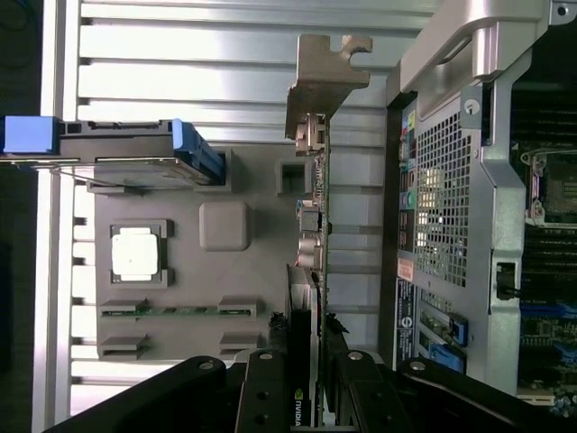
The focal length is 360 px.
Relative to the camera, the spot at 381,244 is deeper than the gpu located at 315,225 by nineteen centimetres.
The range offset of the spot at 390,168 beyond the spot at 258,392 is twenty-five centimetres.
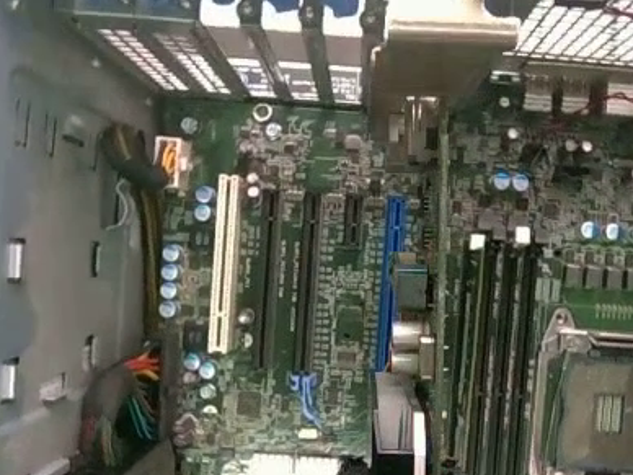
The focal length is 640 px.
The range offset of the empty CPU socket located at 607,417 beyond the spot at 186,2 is nine centimetres.
